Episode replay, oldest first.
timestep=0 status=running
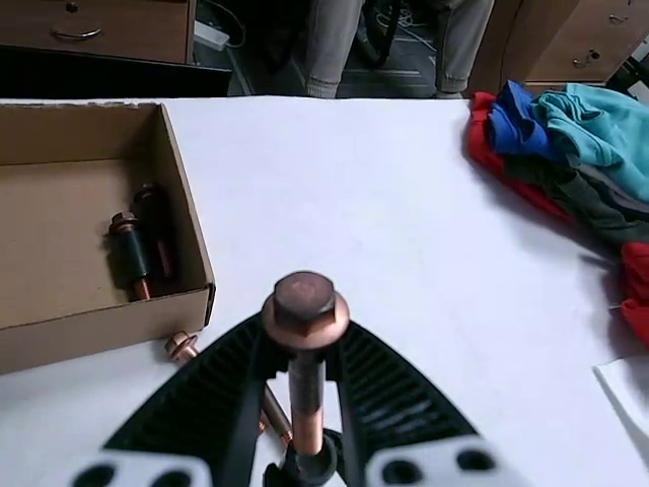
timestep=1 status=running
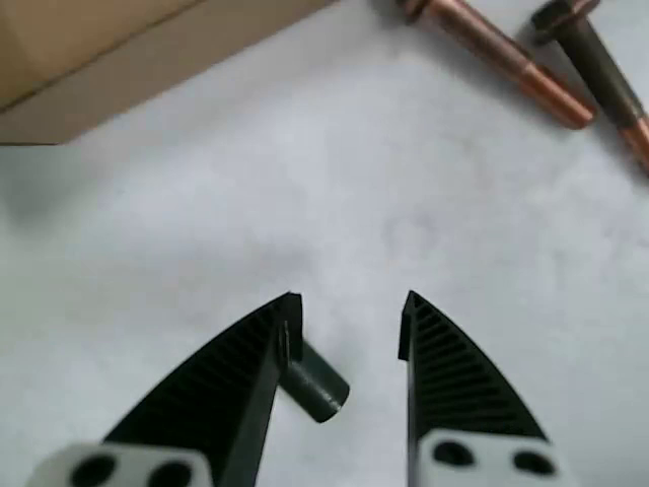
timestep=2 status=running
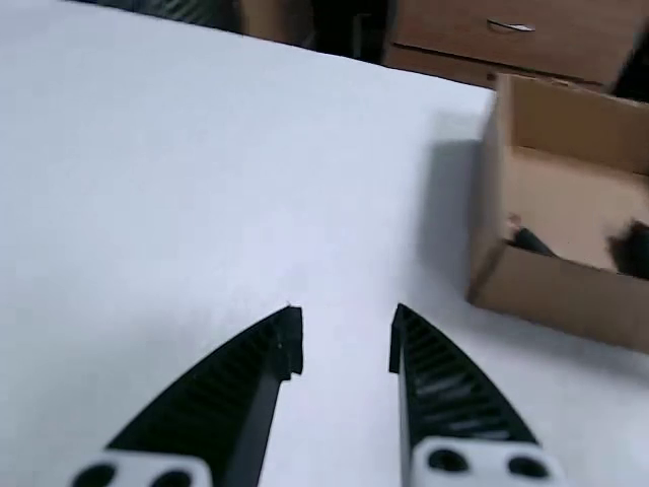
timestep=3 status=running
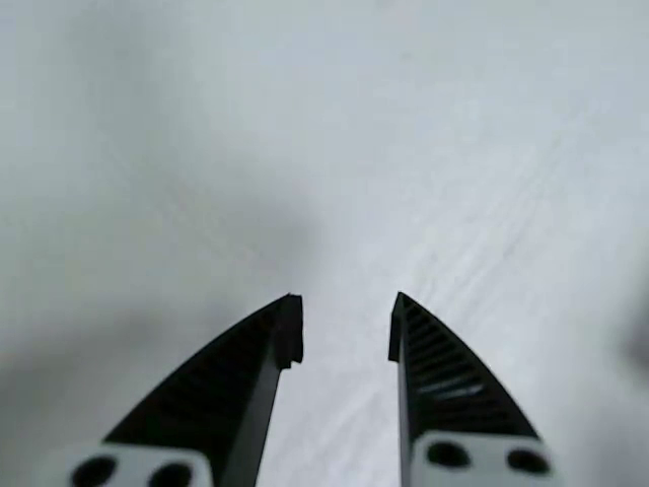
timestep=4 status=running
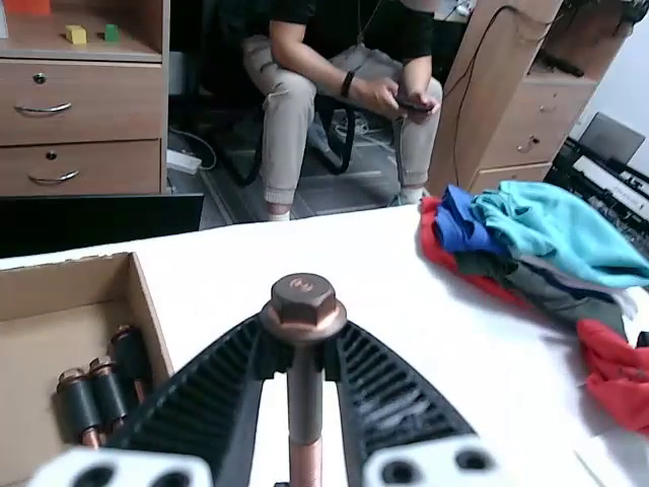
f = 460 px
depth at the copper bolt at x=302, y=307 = 11.7 cm.
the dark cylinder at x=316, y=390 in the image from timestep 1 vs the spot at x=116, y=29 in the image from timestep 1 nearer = The spot at x=116, y=29 in the image from timestep 1.
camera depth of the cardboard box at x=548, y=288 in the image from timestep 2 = 21.8 cm.
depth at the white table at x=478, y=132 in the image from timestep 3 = 20.9 cm.
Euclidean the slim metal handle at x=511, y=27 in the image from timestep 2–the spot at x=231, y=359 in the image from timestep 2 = 110.1 cm.
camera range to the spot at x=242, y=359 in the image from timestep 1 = 10.4 cm.
